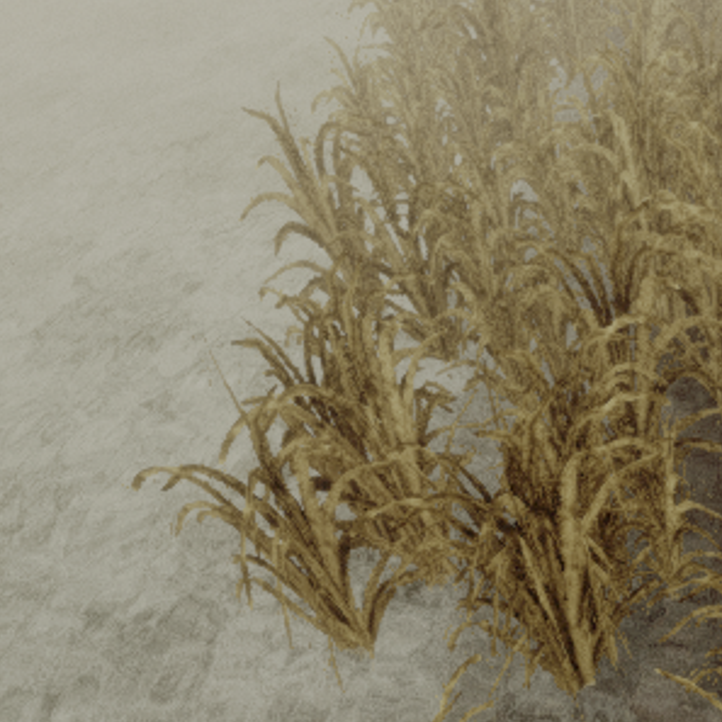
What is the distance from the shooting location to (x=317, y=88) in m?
10.00

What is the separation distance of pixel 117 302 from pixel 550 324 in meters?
4.36

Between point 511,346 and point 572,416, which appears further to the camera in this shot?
point 511,346

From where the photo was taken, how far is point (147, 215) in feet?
28.1

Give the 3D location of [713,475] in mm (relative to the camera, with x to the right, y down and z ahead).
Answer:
(1965, 620, 4201)

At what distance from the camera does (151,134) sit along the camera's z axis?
1021cm

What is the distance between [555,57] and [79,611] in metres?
6.77

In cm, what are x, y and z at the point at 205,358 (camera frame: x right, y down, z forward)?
(-119, -7, 646)

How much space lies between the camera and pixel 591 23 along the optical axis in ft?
25.3

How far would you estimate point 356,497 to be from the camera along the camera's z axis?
12.1 feet

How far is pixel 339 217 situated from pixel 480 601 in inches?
114

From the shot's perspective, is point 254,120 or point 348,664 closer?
point 348,664

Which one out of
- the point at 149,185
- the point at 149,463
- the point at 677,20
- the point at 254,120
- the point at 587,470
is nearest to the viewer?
the point at 587,470

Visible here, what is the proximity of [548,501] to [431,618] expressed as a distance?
1.52 m

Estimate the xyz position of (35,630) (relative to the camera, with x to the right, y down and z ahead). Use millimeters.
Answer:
(-1844, 1518, 5071)

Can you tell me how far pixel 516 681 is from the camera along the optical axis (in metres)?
3.87

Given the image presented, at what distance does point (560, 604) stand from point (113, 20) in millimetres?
14990

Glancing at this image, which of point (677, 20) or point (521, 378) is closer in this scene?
point (521, 378)

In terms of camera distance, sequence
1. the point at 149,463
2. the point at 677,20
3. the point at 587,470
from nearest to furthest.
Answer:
1. the point at 587,470
2. the point at 149,463
3. the point at 677,20

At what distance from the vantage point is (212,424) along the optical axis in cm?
589

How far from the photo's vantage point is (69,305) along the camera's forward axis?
7.64 meters

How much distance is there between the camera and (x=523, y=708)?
3781 millimetres

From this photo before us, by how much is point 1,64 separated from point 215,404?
37.6 feet
